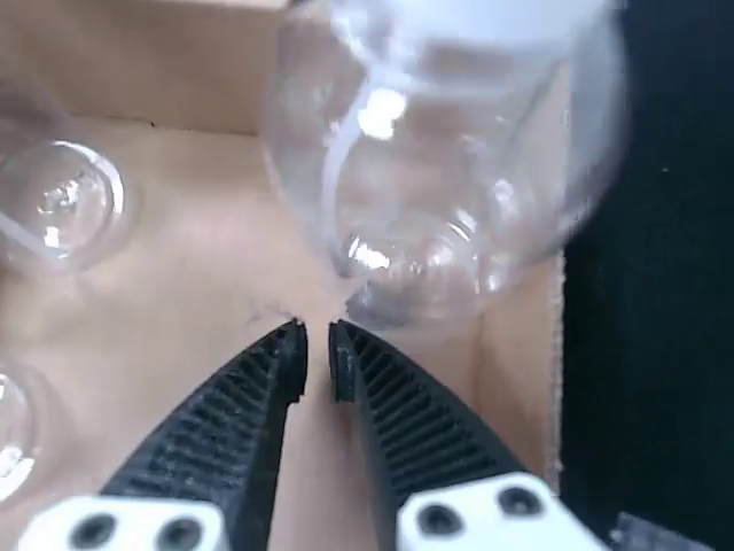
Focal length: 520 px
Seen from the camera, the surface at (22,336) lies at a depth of 145 millimeters.
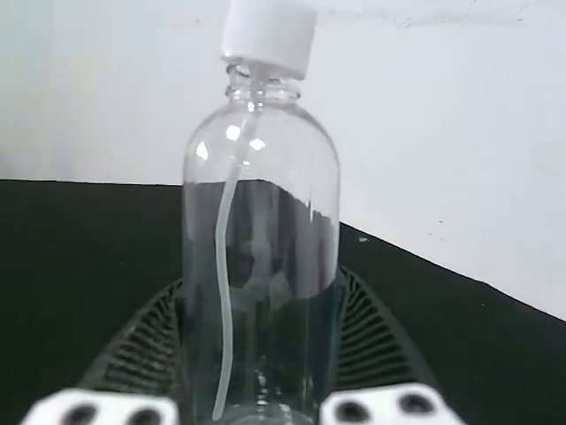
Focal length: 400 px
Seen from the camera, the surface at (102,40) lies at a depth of 975 millimeters.
